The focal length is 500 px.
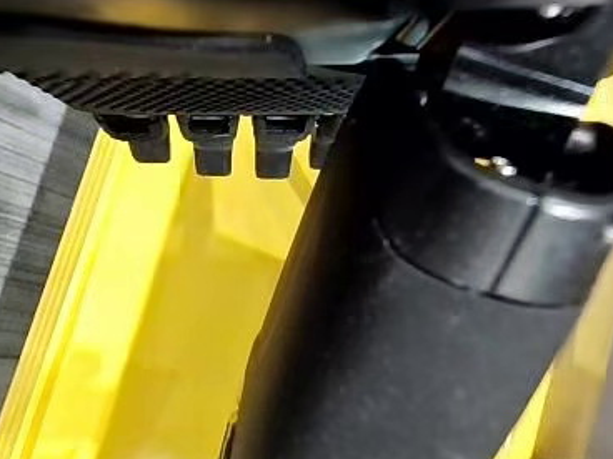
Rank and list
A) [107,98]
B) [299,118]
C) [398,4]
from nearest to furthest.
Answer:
[398,4] < [107,98] < [299,118]

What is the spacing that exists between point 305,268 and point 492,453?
33mm

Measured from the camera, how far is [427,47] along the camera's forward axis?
6.3 centimetres

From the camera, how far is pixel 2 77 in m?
0.536

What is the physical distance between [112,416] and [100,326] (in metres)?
0.100

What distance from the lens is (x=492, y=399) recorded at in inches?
2.57

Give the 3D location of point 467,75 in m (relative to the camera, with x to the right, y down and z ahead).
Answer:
(0.019, -0.018, 0.062)

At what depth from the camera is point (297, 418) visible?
0.230ft

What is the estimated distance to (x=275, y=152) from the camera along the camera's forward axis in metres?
0.162

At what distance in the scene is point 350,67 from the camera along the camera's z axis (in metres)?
0.070

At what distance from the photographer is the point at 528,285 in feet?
0.191

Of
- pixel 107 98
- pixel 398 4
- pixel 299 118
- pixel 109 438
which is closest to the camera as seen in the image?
pixel 398 4

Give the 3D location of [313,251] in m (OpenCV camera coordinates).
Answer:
(0.001, 0.003, 0.068)

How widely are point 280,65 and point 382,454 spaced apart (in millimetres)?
52

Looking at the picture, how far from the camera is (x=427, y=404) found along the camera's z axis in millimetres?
66

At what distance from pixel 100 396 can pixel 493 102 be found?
20.00 inches

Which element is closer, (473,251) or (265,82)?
(473,251)

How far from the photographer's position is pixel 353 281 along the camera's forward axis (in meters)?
0.063

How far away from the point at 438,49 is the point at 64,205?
0.660m

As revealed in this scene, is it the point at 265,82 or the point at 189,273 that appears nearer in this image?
the point at 265,82

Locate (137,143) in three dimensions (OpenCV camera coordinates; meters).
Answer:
(-0.054, -0.027, 0.155)

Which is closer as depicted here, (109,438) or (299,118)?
(299,118)
